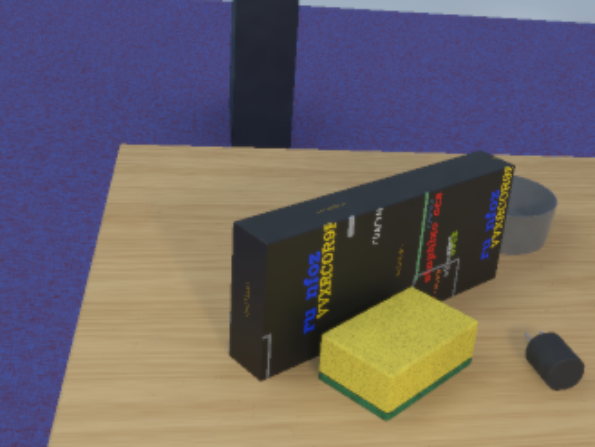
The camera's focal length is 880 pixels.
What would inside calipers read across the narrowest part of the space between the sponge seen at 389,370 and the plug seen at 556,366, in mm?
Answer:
38 millimetres
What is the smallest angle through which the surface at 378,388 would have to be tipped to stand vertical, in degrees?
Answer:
0°
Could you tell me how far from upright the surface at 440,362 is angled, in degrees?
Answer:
0°
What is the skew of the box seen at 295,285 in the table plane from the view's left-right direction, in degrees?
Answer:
38°
